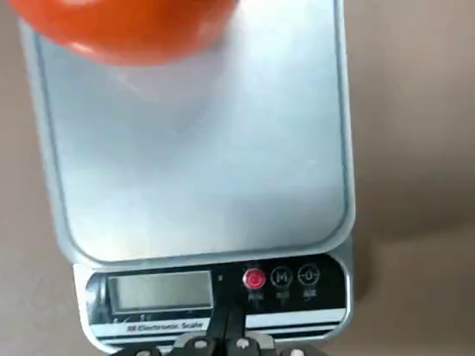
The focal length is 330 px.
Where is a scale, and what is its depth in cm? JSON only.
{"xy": [199, 171], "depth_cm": 15.7}
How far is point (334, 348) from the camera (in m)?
0.20
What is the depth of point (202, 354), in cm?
10.4
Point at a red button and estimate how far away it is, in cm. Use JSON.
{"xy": [254, 277], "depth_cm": 17.9}
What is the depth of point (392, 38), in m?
0.18
